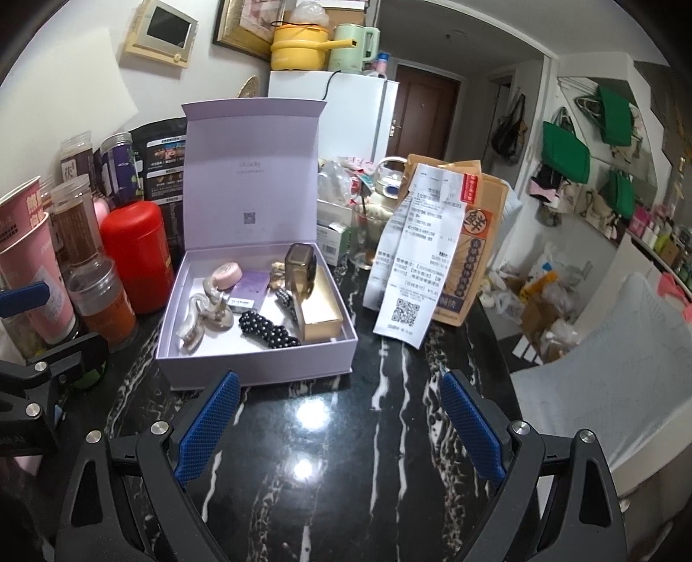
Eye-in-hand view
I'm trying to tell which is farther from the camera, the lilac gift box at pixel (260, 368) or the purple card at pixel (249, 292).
The purple card.
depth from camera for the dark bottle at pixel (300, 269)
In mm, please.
305 mm.
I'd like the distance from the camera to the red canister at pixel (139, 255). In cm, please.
27.8 cm.
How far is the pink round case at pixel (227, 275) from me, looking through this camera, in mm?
380 mm.
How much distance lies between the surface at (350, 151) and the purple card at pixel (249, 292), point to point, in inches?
32.1 in.
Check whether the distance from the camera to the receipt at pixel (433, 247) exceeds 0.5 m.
No.
